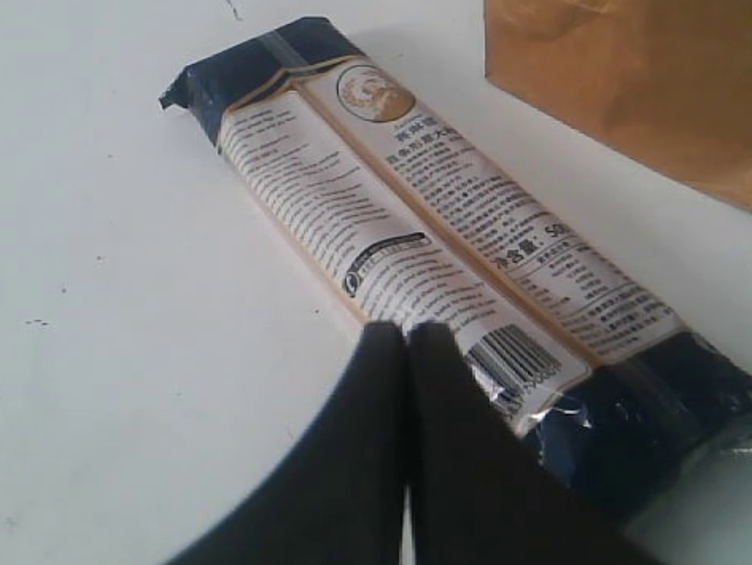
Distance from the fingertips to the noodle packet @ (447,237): 15.3 centimetres.
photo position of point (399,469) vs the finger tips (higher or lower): Lower.
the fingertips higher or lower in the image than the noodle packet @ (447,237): Lower.
